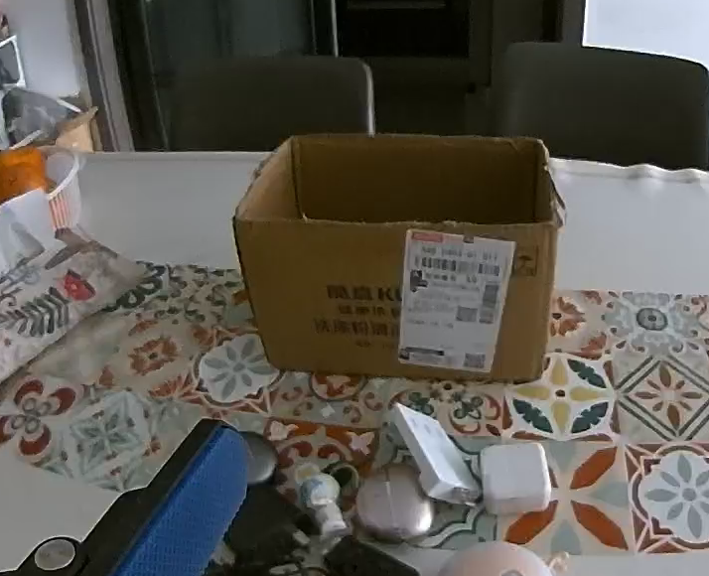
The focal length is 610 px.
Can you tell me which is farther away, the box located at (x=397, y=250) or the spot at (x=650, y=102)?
The spot at (x=650, y=102) lies farther out.

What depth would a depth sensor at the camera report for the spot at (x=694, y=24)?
Looks like 52.4 inches.

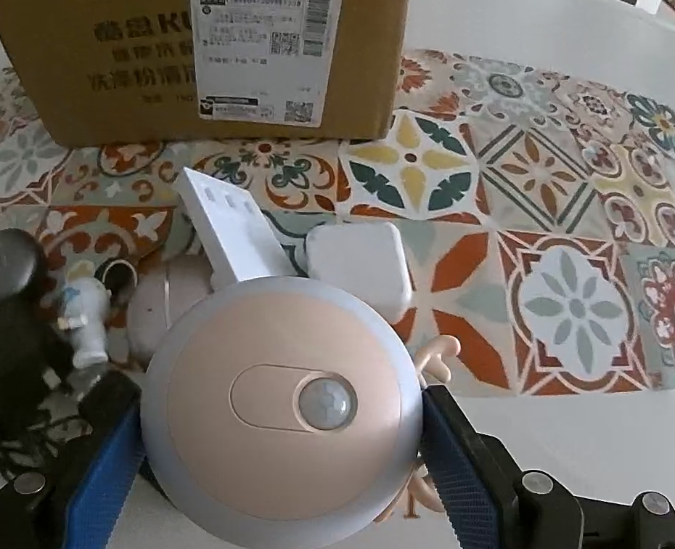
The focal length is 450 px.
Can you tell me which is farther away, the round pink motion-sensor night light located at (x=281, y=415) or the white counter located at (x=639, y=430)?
The white counter lies farther out.

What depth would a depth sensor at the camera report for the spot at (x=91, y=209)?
Looks like 9.6 inches.

